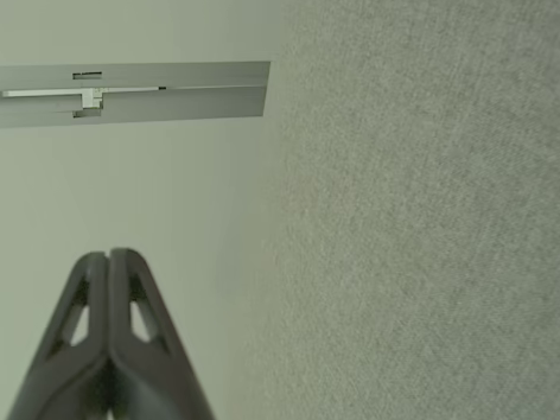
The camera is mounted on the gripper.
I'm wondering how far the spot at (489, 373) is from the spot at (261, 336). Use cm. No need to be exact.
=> Roughly 23 cm.
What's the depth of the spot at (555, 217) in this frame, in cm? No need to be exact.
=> Roughly 19 cm.
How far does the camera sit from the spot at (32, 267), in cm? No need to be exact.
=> Roughly 81 cm.
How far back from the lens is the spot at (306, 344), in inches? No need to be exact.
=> Roughly 14 in.
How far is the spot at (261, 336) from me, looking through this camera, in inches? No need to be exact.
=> Roughly 17 in.
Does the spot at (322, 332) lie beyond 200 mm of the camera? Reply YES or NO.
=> YES.
